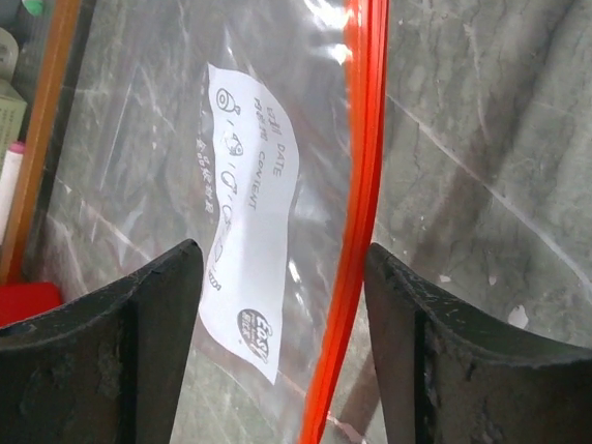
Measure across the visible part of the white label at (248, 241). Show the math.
True span ≈ 14.9 cm
Opposite edges: (244, 360), (255, 79)
Apparent span = √((255 - 244)² + (360 - 79)²) = 281 px
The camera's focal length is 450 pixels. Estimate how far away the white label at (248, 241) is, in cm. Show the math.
Depth = focal length · true span / apparent span = 450 · 14.9 / 281 = 23.9 cm
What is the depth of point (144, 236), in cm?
29.2
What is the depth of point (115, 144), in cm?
31.5
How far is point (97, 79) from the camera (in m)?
0.329
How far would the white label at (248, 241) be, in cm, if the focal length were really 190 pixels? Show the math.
Depth = focal length · true span / apparent span = 190 · 14.9 / 281 = 10.1 cm
